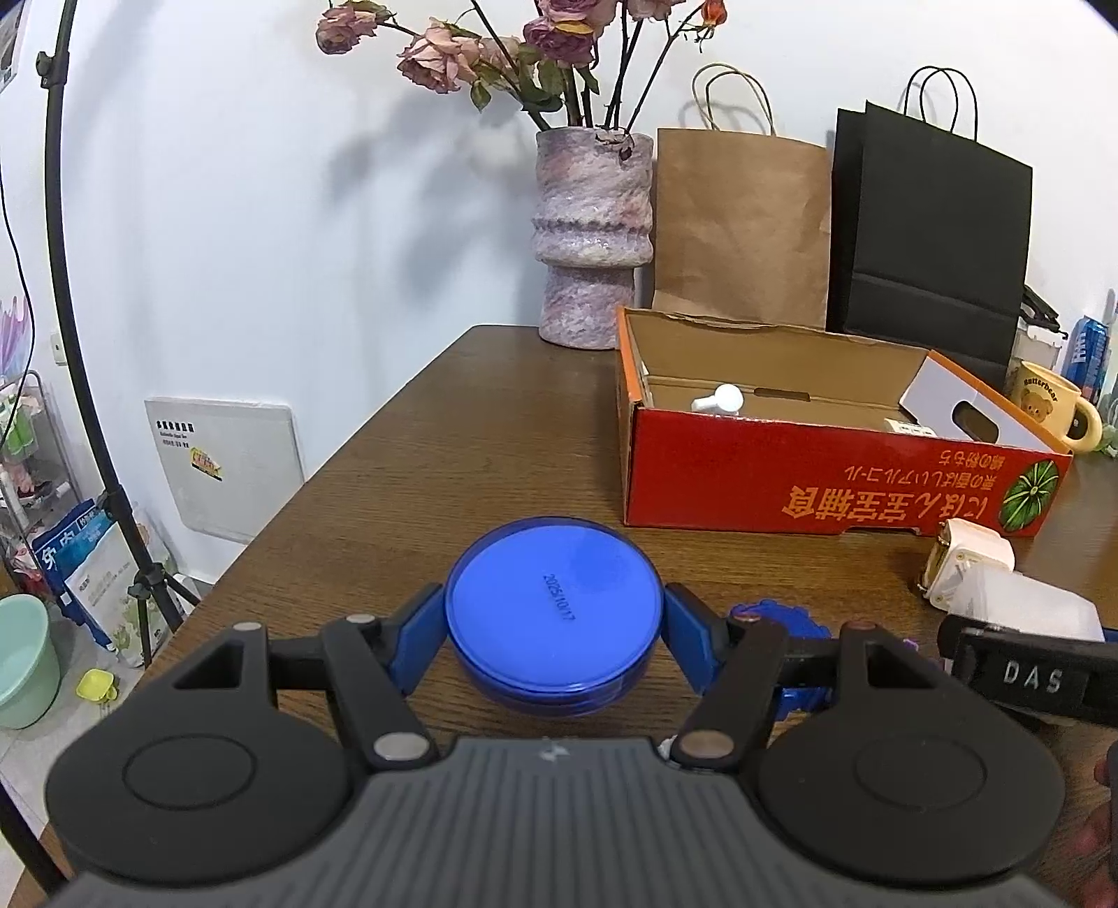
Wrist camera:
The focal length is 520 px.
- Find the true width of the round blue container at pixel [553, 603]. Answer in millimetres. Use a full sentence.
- The round blue container at pixel [553, 603] measures 58 millimetres across.
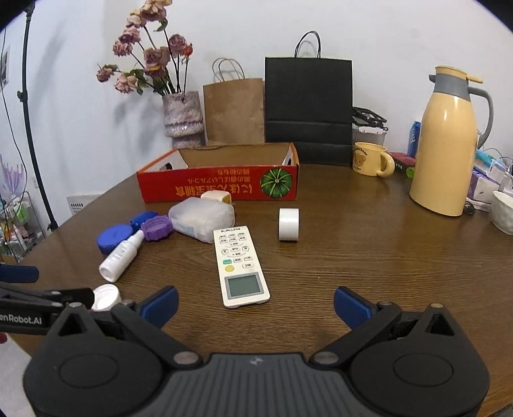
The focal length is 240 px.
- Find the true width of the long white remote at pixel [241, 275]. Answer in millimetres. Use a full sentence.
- The long white remote at pixel [241, 275] measures 46 millimetres across.
